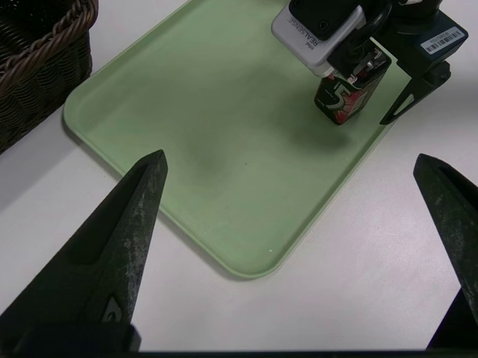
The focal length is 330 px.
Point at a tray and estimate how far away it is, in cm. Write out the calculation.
Position in the image: (204, 93)
Opposite edges: (145, 35), (338, 189)
Apparent span = sqrt((338 - 145)^2 + (189 - 35)^2) = 247 px
Physical span ≈ 27.0 cm
Depth = focal length * physical span / apparent span = 330 * 27.0 / 247 = 36.1 cm
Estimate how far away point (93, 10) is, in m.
0.267
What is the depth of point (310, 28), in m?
0.203
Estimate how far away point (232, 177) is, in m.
0.325
